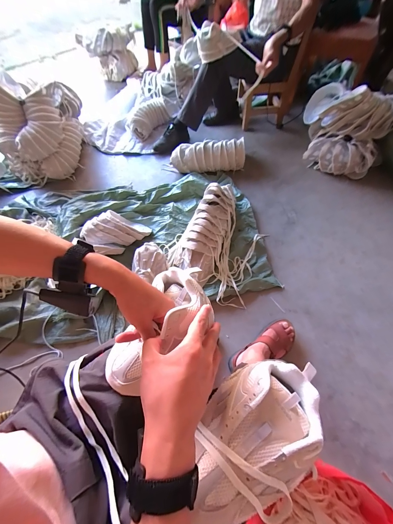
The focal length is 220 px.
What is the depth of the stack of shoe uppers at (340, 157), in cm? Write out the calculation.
Endpoints: (304, 152), (374, 162)
Real size ≈ 37.2 cm
Size in pixels = √((374 − 304)² + (162 − 152)²) = 71 px
Distance from the camera = focal length × real size ÷ size in pixels = 220 × 37.2 ÷ 71 = 115.3 cm
